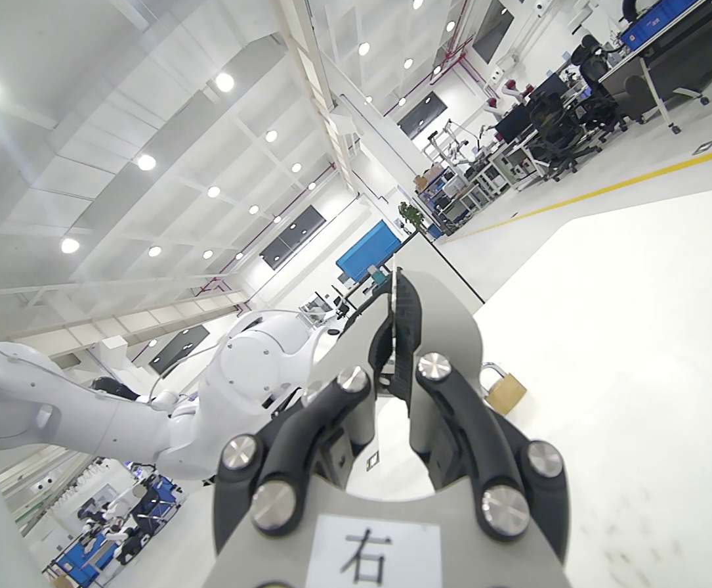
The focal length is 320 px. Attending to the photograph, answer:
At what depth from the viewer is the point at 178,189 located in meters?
4.179

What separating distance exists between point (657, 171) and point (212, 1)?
3.715 meters

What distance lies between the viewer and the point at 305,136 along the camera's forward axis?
210.61 inches

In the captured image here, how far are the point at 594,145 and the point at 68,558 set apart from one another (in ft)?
26.897

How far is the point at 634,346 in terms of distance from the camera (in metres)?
0.273

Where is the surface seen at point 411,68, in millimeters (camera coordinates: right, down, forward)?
(1063, -4234, 5655)

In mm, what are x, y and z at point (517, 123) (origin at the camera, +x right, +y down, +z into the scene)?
(2144, -2245, 3879)

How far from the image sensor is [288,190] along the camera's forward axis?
20.364ft

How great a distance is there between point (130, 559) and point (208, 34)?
20.037ft

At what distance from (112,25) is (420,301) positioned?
3.660m

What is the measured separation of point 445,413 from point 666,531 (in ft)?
0.677

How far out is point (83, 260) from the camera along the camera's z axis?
3.866 m

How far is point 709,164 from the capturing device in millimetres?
1451

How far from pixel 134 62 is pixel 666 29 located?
3899mm

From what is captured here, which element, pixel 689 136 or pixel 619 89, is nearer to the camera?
pixel 689 136

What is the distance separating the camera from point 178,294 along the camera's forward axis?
602.3 cm

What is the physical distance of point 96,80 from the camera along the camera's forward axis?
261.3 centimetres

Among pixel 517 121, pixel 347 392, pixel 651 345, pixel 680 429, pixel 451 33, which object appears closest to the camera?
pixel 347 392

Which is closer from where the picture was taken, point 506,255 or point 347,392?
point 347,392

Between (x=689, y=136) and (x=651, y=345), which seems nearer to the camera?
(x=651, y=345)

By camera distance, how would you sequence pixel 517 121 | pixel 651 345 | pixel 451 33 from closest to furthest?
pixel 651 345
pixel 517 121
pixel 451 33

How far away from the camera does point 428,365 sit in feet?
0.280

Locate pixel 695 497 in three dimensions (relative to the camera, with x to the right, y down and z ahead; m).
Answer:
(0.199, 0.120, 0.153)
